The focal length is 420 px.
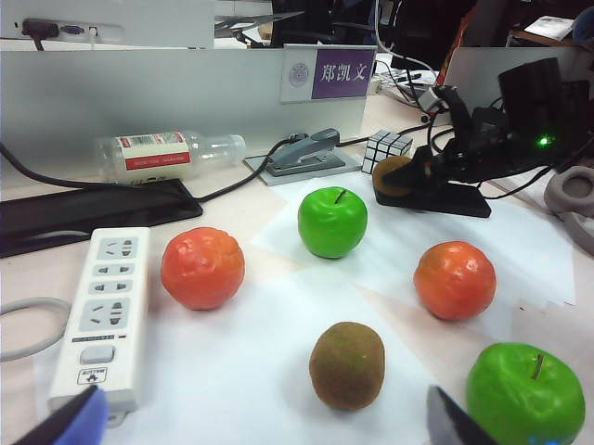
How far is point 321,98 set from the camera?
27.96 inches

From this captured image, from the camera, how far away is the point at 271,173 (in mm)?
637

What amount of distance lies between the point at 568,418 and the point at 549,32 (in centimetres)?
114.2

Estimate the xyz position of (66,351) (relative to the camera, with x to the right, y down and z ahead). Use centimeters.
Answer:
(-17.2, 9.2, 30.5)

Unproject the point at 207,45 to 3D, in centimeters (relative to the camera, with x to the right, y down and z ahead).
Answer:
(-16.1, -29.4, 69.9)

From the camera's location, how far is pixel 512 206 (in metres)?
0.655

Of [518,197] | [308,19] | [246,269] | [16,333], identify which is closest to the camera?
[16,333]

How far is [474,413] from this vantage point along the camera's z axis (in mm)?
315

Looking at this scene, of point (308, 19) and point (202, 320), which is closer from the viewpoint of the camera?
point (202, 320)

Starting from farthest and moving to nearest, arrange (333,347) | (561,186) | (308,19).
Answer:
(308,19), (561,186), (333,347)

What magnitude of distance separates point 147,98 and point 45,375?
0.375m

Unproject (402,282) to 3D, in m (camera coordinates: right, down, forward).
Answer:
(0.108, 0.065, 0.469)

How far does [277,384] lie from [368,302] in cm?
13.6

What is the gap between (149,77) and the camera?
0.554 meters

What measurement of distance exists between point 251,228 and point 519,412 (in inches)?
13.32

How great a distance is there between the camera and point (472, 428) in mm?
81

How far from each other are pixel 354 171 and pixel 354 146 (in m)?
0.106

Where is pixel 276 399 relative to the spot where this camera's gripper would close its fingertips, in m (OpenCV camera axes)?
(-0.014, 0.100, 0.238)

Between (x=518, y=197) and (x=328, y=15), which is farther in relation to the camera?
(x=328, y=15)

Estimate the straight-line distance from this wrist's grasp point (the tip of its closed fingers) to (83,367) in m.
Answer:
0.256

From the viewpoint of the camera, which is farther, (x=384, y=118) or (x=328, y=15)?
(x=328, y=15)

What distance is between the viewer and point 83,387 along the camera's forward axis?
28.4cm

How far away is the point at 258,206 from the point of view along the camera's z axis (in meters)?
0.567

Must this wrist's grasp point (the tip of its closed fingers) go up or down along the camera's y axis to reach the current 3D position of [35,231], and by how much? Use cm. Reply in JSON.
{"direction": "up", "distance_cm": 3.0}

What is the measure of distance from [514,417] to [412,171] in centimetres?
33.2

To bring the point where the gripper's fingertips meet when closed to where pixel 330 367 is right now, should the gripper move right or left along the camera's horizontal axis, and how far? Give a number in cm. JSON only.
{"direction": "right", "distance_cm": 2.8}

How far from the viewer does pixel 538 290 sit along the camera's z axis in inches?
19.21
